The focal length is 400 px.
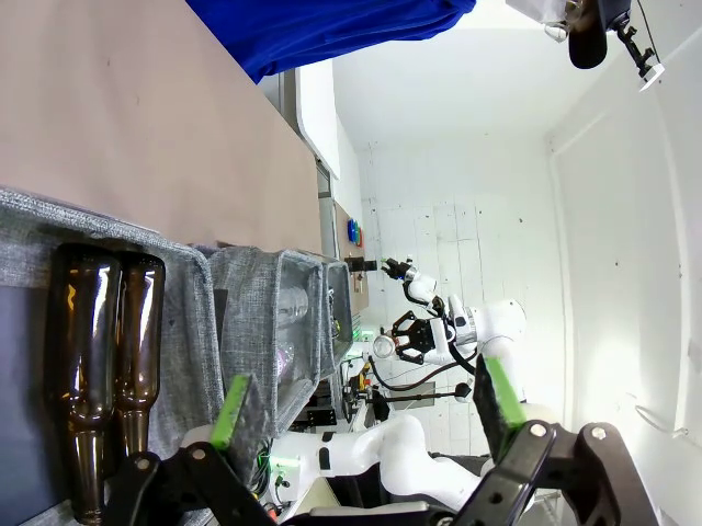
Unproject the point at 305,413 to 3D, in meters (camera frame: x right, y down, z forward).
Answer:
(-0.252, 0.796, 2.086)

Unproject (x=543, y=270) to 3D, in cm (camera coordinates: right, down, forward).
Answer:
(191.6, 1.2, 366.8)

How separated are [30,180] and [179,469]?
249mm

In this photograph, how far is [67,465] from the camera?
20.2 cm

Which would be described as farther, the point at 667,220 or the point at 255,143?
the point at 667,220

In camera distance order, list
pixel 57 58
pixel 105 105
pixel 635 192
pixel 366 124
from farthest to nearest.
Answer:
pixel 366 124 > pixel 635 192 > pixel 105 105 > pixel 57 58

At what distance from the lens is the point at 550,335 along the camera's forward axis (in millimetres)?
3657

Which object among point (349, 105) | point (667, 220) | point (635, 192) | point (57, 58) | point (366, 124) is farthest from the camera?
point (366, 124)

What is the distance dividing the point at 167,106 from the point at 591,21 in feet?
1.93

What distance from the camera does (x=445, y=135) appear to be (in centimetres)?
361.1

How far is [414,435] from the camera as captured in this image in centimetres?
87.0

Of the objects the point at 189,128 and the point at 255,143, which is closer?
the point at 189,128

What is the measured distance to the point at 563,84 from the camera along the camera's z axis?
2.53m

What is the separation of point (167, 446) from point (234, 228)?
0.34 metres

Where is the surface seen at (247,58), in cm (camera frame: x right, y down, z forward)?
(-17.8, -36.1, 60.3)

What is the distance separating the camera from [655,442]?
1997 millimetres

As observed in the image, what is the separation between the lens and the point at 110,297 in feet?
0.79

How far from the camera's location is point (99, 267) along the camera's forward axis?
23.4cm

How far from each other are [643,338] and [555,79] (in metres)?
2.00

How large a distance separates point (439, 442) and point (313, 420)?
73.21 inches

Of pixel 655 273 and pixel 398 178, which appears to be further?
pixel 398 178

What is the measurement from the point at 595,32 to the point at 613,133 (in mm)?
2566

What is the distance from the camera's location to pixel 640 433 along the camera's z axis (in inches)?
86.82
